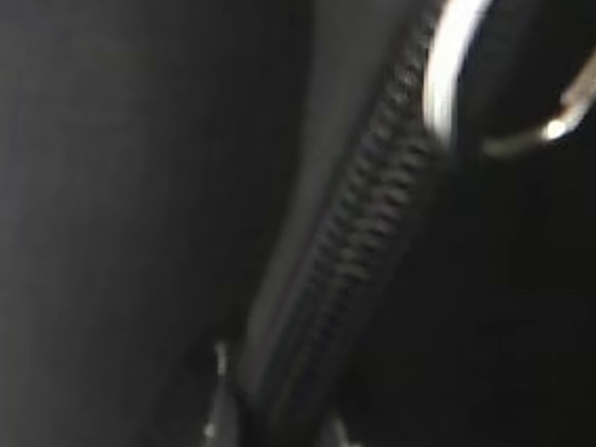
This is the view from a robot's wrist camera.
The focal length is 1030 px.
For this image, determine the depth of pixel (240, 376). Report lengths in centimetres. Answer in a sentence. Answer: The camera sees pixel (240, 376) at a depth of 10.5 centimetres.
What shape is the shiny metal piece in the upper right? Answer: It is curved, like part of a ring or loop.
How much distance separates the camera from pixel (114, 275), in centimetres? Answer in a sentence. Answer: Along the camera's viewing axis, pixel (114, 275) is 15.0 centimetres out.
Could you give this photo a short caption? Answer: Blurry close-up of dark zippered material
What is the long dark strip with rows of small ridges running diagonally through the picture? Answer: It looks like a black zipper.
